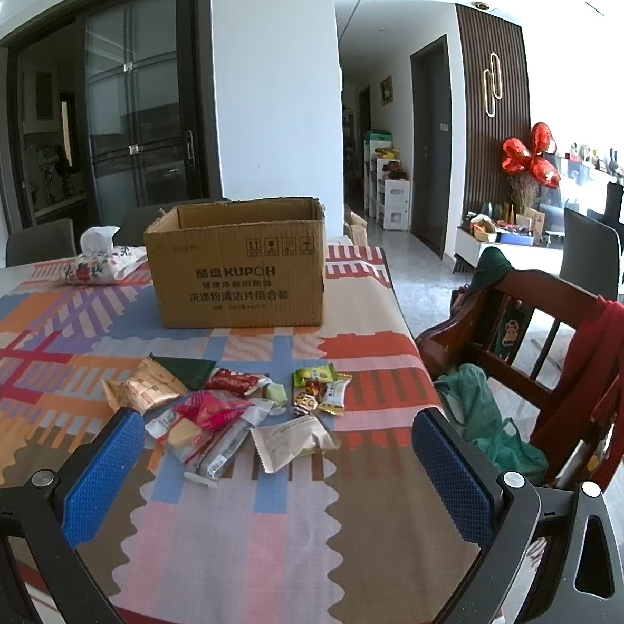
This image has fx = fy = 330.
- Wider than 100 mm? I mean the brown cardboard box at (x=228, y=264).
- yes
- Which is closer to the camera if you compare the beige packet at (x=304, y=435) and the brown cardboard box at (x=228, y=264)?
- the beige packet
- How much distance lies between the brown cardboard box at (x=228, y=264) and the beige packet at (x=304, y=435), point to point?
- about 9.1 in
